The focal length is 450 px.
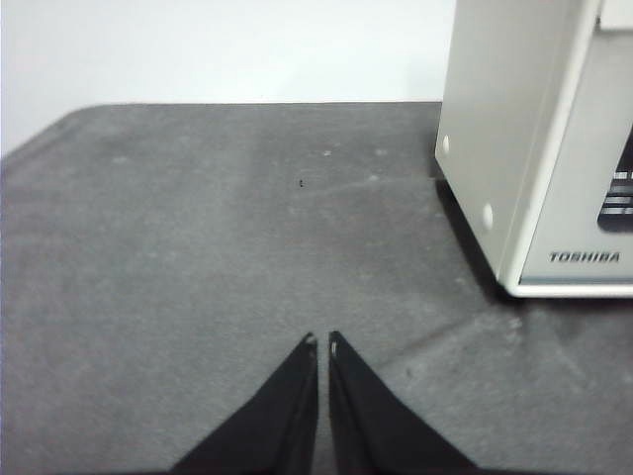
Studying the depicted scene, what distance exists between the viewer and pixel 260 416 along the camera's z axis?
7.9cm

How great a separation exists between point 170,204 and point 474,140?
27.6cm

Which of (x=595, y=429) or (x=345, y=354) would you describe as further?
(x=595, y=429)

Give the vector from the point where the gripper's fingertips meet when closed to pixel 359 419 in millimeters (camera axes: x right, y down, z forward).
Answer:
(5, 2, -45)

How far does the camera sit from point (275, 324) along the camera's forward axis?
29.4 centimetres

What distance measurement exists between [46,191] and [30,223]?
6.3 centimetres

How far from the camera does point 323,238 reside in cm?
37.7

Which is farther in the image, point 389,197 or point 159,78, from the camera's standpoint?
point 159,78

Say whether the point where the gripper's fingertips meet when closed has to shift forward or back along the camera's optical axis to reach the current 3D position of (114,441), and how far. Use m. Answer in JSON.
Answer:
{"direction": "forward", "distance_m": 0.102}

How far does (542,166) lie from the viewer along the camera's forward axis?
0.753ft

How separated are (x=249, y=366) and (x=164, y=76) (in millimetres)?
544

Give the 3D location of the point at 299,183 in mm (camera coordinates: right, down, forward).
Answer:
(-26, -56, 462)

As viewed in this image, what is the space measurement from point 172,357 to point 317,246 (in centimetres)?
14.4

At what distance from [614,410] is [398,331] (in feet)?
0.399

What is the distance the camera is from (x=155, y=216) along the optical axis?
0.408 meters

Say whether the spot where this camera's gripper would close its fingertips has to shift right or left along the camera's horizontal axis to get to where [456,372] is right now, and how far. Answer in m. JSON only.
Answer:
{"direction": "right", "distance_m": 0.075}

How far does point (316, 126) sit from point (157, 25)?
264mm

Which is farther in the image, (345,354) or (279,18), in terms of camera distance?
(279,18)

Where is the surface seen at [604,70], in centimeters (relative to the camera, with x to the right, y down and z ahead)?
(12.6, -7.5, 20.2)

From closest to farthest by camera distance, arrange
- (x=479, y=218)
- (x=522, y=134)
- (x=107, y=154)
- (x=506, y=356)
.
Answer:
1. (x=522, y=134)
2. (x=506, y=356)
3. (x=479, y=218)
4. (x=107, y=154)

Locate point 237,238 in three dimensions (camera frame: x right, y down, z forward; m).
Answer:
(-0.072, 0.001, 0.377)

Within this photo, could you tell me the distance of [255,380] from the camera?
0.256 meters

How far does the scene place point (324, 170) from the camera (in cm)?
48.7

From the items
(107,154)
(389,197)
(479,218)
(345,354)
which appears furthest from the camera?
(107,154)

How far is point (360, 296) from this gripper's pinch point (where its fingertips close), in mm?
194

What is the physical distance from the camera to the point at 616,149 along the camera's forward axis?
224mm

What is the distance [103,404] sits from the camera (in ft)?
0.800
